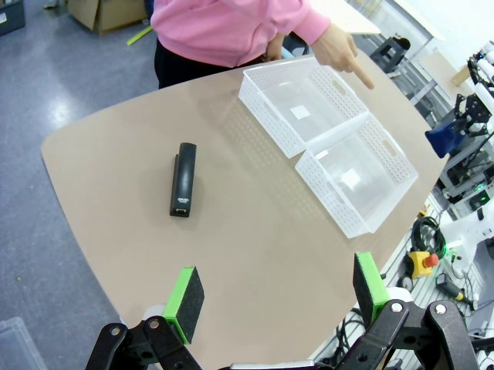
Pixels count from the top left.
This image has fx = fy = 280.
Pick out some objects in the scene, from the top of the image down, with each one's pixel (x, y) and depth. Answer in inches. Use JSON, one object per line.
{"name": "black stool", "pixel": [387, 56], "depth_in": 113.9}
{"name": "clear plastic bin", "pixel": [296, 102], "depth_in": 27.3}
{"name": "black stapler", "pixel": [184, 163], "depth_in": 17.4}
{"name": "white plastic basket", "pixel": [354, 167], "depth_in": 26.0}
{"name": "clear plastic bin", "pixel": [357, 170], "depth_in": 26.0}

